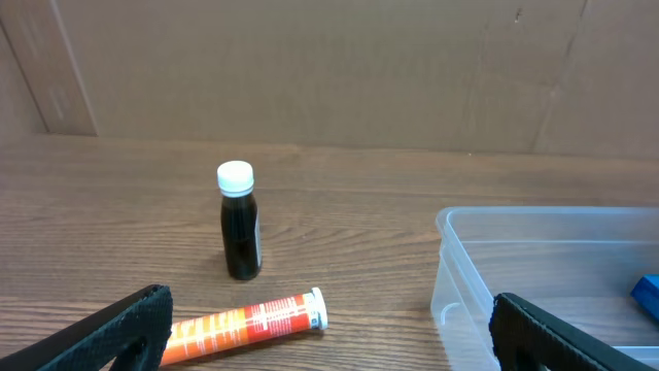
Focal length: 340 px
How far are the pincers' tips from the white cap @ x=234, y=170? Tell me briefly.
Something like 0.212m.
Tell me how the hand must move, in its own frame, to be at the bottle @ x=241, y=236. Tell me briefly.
Move 0.080m to the left, 0.099m down and 0.178m forward.
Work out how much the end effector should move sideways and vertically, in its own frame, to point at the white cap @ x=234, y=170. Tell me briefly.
Move 0.082m to the left and 0.040m down.
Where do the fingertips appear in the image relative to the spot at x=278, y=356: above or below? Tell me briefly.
In the image, the fingertips are above the spot at x=278, y=356.
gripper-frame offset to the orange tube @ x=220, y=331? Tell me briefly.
Head 0.082m to the left, 0.133m down and 0.104m forward.
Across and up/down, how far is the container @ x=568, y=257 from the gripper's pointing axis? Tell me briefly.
Go 0.209m to the right and 0.111m down.
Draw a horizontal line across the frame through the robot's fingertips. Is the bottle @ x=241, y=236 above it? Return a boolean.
True.
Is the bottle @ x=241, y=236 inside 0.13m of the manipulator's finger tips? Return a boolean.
False
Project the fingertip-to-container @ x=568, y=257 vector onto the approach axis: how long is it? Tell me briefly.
Estimated 0.164m.
